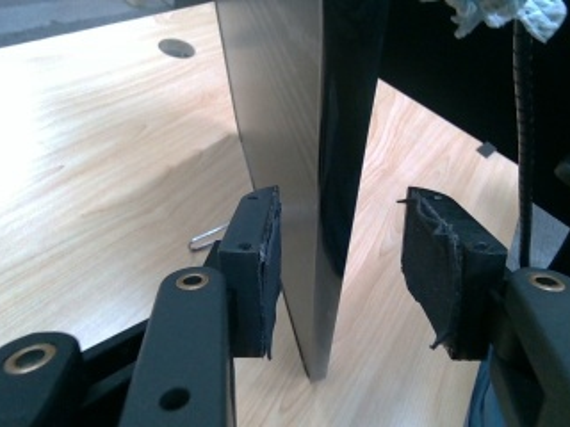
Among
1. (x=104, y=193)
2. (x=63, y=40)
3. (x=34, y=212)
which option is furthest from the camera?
(x=63, y=40)

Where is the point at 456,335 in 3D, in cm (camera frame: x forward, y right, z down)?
(8.0, 3.6, 2.6)

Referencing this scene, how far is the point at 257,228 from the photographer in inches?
3.33

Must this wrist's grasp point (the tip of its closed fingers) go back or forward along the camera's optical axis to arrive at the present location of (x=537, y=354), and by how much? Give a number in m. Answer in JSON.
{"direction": "back", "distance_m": 0.056}

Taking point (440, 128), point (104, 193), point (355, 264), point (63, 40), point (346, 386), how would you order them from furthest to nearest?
1. point (440, 128)
2. point (63, 40)
3. point (355, 264)
4. point (104, 193)
5. point (346, 386)

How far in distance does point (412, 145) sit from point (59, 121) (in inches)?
17.36

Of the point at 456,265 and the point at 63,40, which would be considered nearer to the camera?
the point at 456,265

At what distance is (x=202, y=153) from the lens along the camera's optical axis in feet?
1.383

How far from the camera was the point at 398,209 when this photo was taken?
45.3 cm

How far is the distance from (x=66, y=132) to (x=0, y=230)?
0.124 m

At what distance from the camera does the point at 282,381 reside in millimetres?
288

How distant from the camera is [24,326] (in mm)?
267

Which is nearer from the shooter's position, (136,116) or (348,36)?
(348,36)

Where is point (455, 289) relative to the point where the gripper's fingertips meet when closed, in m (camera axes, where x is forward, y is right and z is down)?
(-0.034, 0.019, 0.009)

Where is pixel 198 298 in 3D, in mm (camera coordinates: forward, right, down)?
(66, -14, 14)

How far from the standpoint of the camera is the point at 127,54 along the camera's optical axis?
502 mm

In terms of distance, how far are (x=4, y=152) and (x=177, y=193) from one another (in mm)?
153

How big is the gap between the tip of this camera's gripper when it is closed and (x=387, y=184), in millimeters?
387

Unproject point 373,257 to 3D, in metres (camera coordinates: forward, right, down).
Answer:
(0.393, 0.091, 0.045)

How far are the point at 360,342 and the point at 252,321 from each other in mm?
272

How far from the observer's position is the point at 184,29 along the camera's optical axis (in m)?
0.583

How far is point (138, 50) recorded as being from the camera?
0.512m

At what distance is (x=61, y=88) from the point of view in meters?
0.427

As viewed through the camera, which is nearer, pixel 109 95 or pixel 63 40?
pixel 109 95

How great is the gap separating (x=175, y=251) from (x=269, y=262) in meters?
0.268

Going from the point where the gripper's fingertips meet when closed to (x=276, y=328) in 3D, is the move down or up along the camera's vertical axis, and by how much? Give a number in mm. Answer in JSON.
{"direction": "down", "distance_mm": 86}

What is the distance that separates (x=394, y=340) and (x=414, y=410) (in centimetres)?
5.7
